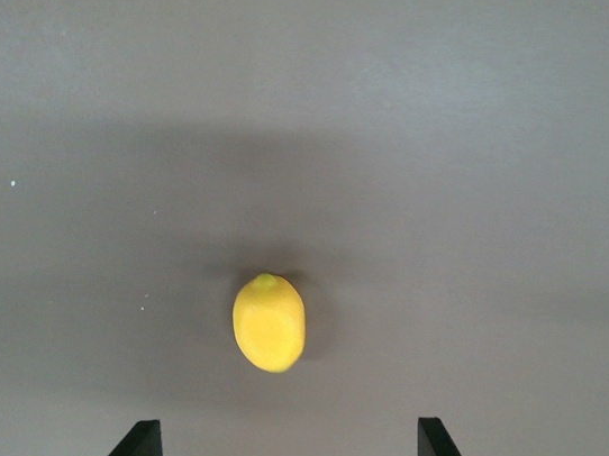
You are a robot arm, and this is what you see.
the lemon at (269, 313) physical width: 0.06 m
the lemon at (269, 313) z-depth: 0.35 m
